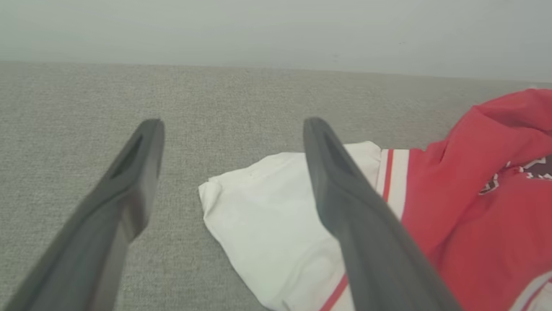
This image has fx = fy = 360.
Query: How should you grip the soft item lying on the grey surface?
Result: Pinch a fold and lift gently
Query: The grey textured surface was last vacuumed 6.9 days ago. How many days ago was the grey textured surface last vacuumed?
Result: It was last vacuumed 6.9 days ago.
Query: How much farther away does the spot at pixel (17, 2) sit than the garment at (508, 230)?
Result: by 23.6 cm
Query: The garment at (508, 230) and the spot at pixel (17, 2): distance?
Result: They're about 59.2 cm apart.
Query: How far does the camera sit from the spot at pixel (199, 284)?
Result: It's roughly 19.5 cm from the lens.
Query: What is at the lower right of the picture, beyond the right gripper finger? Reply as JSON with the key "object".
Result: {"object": "red and white garment"}
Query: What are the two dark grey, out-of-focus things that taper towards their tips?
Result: Your gripper's fingers
